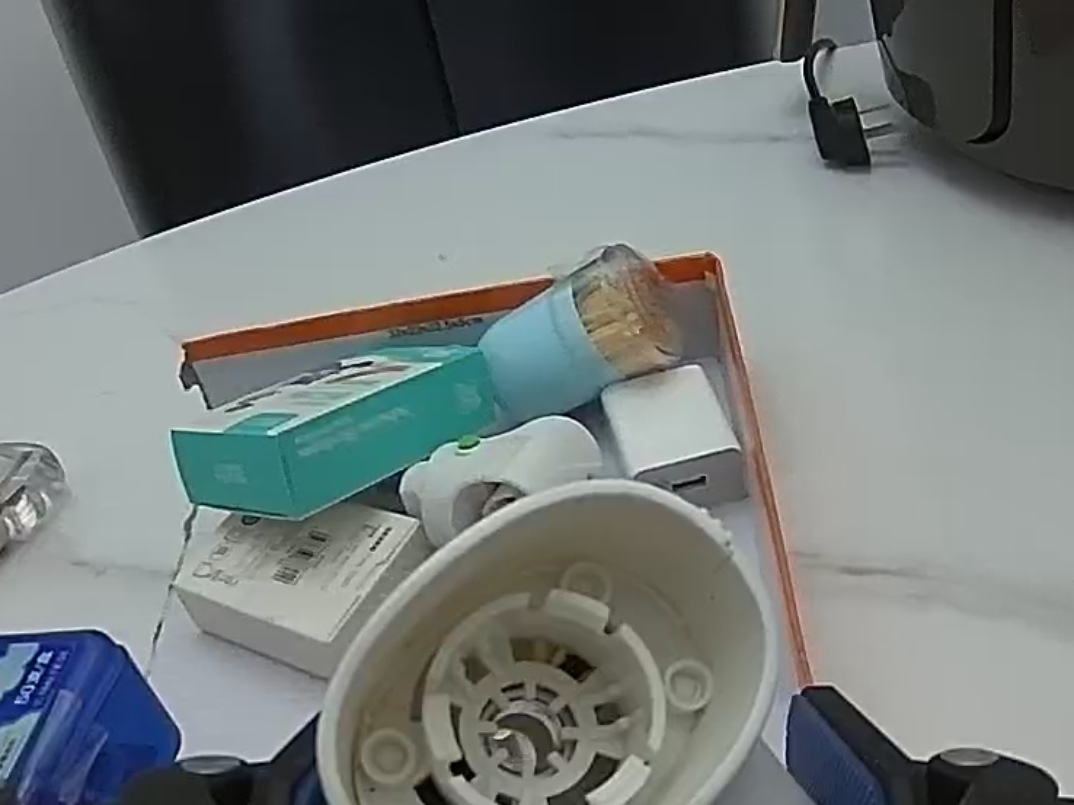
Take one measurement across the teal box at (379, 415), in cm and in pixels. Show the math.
Actual size ≈ 11.6 cm
Edges: (187, 488), (488, 375)
Size in pixels = √((488 - 187)² + (488 - 375)²) = 322 px
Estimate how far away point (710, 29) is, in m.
1.409
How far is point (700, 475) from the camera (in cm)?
36.6
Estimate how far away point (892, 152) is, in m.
0.549
